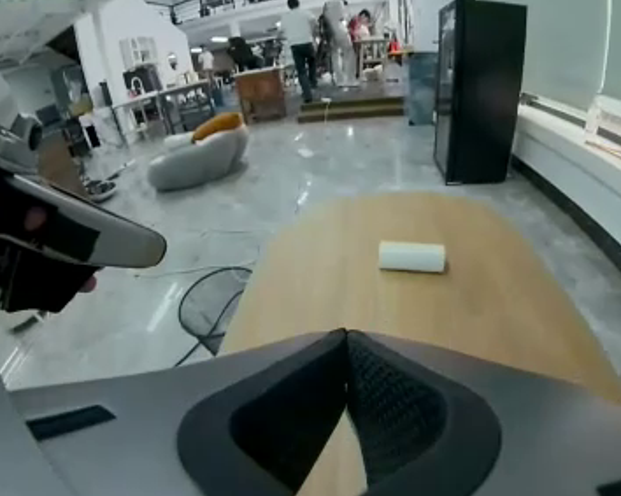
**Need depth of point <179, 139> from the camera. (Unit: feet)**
5.7 feet

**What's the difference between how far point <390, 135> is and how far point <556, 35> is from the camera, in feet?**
4.9 feet

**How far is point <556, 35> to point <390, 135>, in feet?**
5.4 feet

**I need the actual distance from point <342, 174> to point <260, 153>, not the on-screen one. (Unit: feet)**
3.4 feet

